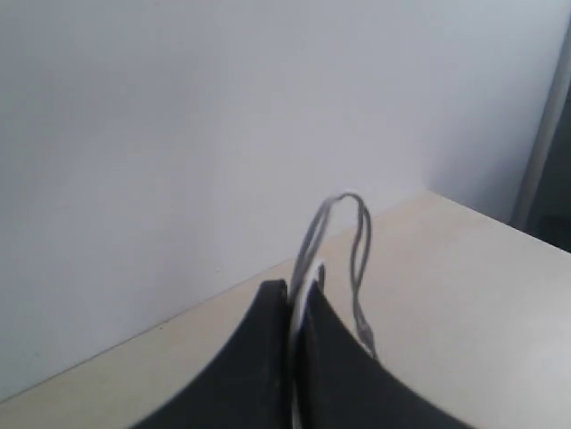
the spot at pixel [390, 264] depth - 30 inches
the spot at pixel [248, 108] camera range - 23 inches
farther target (the spot at pixel [436, 380], the spot at pixel [38, 281]) - The spot at pixel [436, 380]
depth of the spot at pixel [289, 204] - 28 inches
the spot at pixel [149, 38] depth estimate - 18 inches
the spot at pixel [503, 173] z distance from camera - 50 inches
estimated 3D distance, the spot at pixel [436, 380] to the spot at pixel [38, 281] - 19 inches
